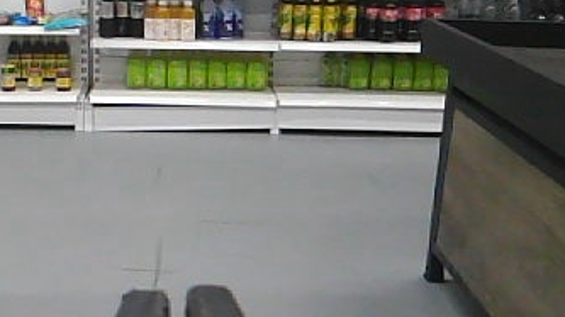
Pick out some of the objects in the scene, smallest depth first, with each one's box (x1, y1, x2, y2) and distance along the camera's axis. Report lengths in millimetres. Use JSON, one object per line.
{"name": "green bottle", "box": [370, 54, 394, 92], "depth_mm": 4059}
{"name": "green bottle", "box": [346, 53, 372, 90], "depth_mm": 4061}

